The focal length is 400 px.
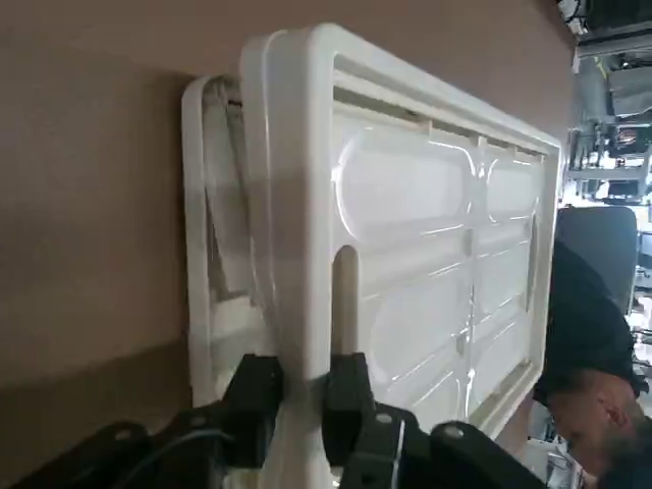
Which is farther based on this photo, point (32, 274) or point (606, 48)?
point (606, 48)

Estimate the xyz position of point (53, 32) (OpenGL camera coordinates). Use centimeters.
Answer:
(-10.4, 8.2, -14.8)

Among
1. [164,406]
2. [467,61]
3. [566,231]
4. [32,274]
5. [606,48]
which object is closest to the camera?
[32,274]

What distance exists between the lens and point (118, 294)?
7.00 inches

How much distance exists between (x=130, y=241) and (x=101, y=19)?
0.303 feet

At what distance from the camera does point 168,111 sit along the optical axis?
186mm

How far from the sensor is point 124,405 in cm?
18.6

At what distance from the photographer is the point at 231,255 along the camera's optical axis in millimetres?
210

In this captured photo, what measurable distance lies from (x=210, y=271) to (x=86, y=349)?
0.06 meters

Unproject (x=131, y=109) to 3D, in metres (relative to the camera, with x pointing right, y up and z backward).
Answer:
(-0.087, 0.062, -0.173)

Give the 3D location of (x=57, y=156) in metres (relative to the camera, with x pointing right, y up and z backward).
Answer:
(-0.107, 0.036, -0.154)

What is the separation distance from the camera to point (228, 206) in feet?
0.67

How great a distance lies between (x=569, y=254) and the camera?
1334 mm

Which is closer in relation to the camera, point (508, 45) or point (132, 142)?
point (132, 142)

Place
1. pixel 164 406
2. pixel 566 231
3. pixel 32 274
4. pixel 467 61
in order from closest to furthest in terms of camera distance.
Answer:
1. pixel 32 274
2. pixel 164 406
3. pixel 467 61
4. pixel 566 231

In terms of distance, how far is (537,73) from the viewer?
630 millimetres

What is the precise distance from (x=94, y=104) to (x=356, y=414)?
0.516 ft

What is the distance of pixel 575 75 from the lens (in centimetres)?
84.9

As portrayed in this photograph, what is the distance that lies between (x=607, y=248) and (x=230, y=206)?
5.406 feet

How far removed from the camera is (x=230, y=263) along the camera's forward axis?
211 mm

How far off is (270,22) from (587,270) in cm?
137.0

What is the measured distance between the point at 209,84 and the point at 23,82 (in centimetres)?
7.2
